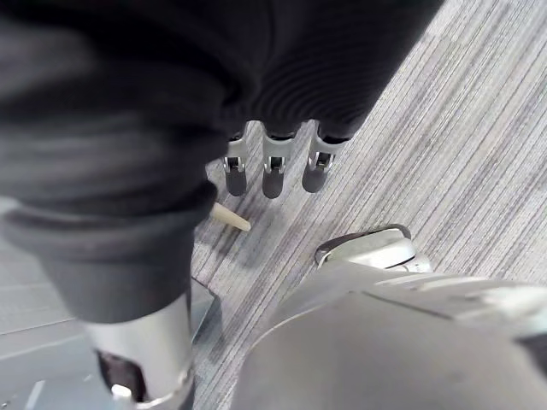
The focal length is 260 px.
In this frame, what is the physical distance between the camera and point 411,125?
1.733ft

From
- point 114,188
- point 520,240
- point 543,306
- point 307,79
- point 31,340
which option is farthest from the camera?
point 520,240

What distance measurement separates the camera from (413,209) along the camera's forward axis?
51.4 centimetres

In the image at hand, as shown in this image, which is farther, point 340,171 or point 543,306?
point 340,171

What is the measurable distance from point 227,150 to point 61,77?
0.032 meters

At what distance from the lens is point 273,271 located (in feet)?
1.895

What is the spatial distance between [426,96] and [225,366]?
72.3cm

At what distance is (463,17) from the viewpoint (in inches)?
20.38

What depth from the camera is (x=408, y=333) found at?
0.333 feet

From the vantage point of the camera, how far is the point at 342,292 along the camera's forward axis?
166 millimetres

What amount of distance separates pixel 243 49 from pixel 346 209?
1.738 feet

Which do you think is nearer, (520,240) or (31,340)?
(31,340)

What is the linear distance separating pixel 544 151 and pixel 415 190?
226 mm

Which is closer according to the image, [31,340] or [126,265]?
[126,265]

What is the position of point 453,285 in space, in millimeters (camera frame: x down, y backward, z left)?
(37, -133, -97)

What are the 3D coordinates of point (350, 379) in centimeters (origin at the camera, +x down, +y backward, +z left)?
(5.9, -9.2, -3.0)

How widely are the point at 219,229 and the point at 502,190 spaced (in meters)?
0.577

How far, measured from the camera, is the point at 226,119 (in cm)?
5.9

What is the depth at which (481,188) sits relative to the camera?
485mm

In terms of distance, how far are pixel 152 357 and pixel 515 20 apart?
79.3cm

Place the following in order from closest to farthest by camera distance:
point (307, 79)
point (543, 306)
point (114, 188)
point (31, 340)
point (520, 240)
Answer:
point (114, 188) < point (307, 79) < point (543, 306) < point (31, 340) < point (520, 240)

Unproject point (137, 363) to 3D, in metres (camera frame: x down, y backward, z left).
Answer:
(0.037, -0.064, 0.032)

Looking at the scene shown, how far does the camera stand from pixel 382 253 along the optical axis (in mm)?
512
